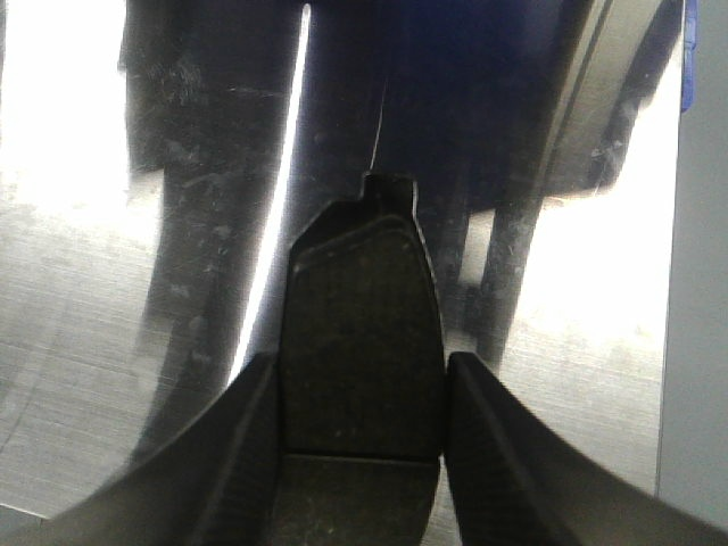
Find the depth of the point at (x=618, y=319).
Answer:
roughly 28 cm
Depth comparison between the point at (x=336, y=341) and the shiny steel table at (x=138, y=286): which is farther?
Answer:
the shiny steel table at (x=138, y=286)
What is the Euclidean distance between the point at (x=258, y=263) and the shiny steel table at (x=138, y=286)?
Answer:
roughly 6 cm
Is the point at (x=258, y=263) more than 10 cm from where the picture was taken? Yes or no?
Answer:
yes
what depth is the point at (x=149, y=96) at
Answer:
roughly 32 cm
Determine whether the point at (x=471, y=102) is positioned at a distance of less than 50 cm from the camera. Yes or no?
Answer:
yes
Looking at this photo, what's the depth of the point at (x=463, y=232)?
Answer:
roughly 29 cm
